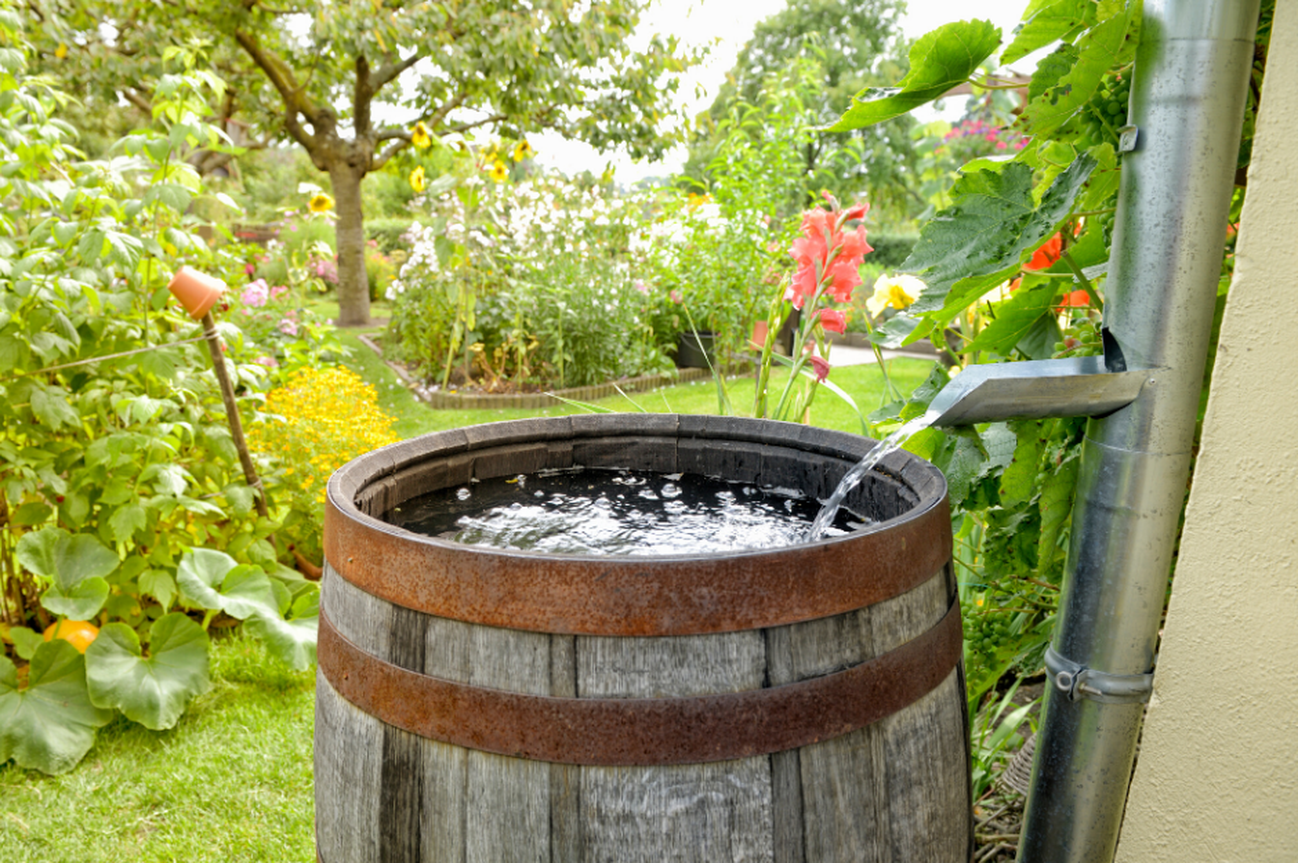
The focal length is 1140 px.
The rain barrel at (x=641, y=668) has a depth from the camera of 107 centimeters.
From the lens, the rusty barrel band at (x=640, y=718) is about 107 centimeters away.
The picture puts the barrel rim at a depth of 106 centimeters.
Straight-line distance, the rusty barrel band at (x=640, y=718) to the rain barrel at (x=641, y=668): 5 centimeters.
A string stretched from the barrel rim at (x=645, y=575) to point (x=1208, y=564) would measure 55 centimeters.
